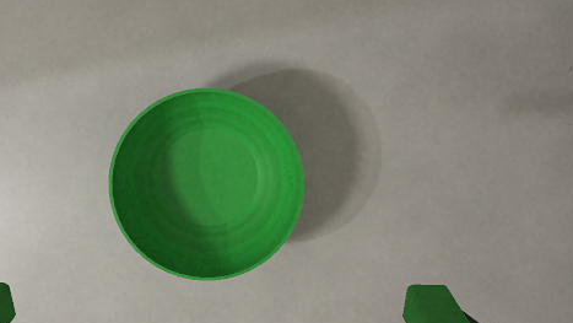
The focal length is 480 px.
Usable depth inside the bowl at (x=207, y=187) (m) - 0.035m
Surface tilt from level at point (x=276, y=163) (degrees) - 49°
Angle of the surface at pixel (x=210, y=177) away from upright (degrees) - 90°
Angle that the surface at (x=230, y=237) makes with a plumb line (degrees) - 47°
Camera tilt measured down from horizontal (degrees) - 80°
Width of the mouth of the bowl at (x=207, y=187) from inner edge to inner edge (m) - 0.097m
